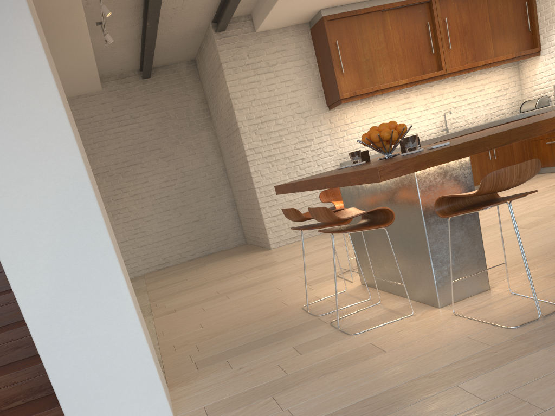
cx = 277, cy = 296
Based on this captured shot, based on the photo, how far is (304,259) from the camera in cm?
336

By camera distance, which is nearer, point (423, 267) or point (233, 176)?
point (423, 267)

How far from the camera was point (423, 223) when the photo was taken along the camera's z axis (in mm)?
2715

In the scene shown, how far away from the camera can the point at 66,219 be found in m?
2.01

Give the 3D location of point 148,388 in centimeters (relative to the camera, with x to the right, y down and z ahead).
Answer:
(-61, 44, 224)

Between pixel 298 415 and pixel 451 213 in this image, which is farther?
pixel 451 213

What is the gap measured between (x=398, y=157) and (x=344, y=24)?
4.38 metres

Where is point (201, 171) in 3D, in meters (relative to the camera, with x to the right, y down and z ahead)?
(-1.26, -2.06, 7.81)

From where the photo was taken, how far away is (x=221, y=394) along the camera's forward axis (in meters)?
2.47

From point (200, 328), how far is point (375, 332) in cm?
159

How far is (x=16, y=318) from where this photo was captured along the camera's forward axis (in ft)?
9.93

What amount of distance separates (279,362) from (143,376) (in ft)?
2.60

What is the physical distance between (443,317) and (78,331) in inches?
75.6

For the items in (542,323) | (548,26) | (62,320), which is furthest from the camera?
(548,26)

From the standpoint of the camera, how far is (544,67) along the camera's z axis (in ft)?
23.1

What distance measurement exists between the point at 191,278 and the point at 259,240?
4.80 feet

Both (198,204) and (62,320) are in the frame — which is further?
(198,204)

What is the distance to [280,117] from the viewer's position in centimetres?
649

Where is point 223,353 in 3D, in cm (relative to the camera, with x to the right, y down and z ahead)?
(-35, 37, 307)

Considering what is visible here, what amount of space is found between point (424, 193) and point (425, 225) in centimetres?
18

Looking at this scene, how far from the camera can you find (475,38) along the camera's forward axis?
6689mm

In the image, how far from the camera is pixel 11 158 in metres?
1.92

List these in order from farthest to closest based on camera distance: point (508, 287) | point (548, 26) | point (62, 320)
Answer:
point (548, 26) > point (508, 287) > point (62, 320)
